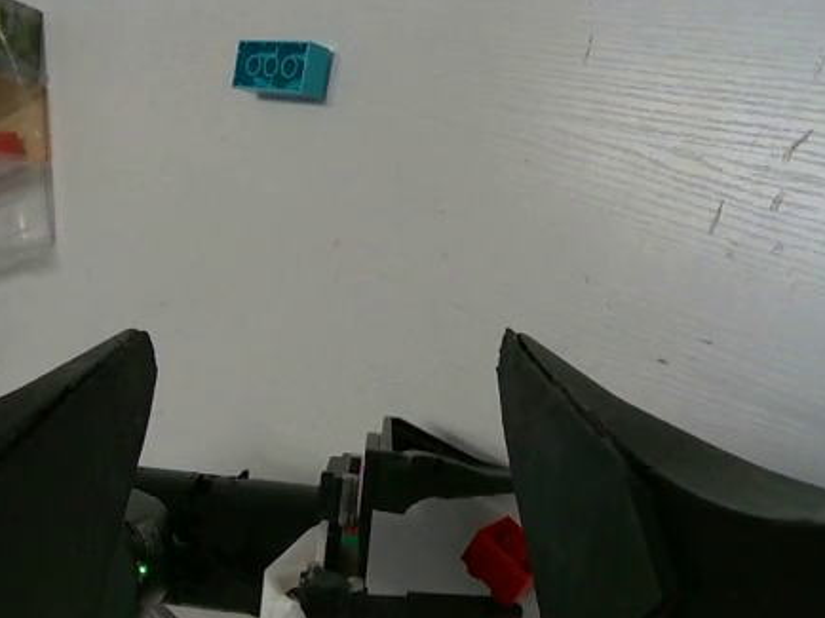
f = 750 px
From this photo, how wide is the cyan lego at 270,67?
Roughly 35 mm.

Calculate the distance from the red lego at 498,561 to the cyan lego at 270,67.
Roughly 320 mm.

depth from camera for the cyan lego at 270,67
Roughly 477 mm.

